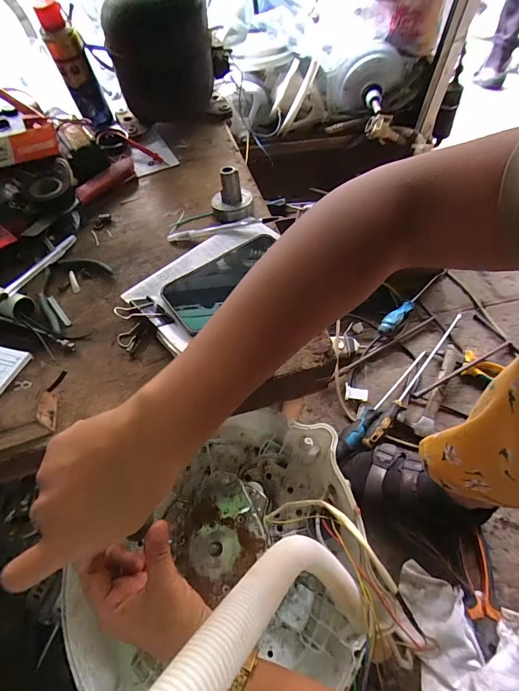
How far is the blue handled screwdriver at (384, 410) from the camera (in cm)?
68.7
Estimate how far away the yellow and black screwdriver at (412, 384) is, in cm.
70.5
